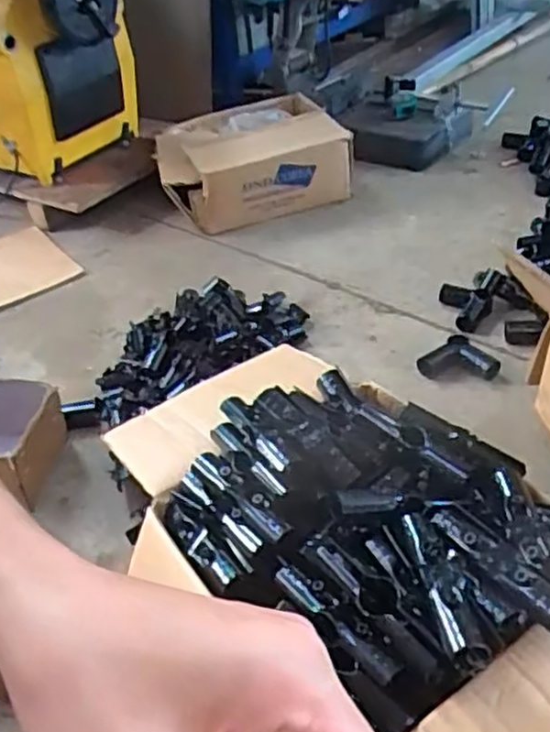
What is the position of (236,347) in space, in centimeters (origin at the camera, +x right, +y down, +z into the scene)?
(-5.7, -2.7, 106.4)

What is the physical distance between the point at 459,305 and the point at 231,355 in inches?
14.76

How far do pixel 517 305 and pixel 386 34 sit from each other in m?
1.649

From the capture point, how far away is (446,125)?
5.251 feet

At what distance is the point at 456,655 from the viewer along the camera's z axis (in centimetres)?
52.1

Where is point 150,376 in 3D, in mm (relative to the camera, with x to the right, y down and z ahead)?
(-182, 16, 1049)

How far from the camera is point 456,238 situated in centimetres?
134.9

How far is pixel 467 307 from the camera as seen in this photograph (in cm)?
112.7

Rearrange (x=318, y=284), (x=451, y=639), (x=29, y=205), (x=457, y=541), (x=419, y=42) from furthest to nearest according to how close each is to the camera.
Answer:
(x=419, y=42)
(x=29, y=205)
(x=318, y=284)
(x=457, y=541)
(x=451, y=639)

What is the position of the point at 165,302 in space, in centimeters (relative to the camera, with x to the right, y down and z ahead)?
(-18.8, -10.8, 122.9)

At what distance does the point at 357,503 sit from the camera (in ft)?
2.056

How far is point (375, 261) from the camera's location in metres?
1.293

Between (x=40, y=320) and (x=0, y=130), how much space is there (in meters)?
0.498

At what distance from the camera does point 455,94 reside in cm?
160.8

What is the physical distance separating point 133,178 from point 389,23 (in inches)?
48.16

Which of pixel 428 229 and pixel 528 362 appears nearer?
pixel 528 362

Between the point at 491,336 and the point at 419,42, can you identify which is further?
the point at 419,42

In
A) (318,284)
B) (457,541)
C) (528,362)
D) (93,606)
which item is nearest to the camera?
(93,606)

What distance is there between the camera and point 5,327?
4.109 feet

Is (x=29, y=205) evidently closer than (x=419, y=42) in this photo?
Yes

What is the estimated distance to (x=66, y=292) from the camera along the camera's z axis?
134.3 cm

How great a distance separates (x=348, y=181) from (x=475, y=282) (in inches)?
15.29

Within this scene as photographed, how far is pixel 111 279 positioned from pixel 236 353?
0.408m
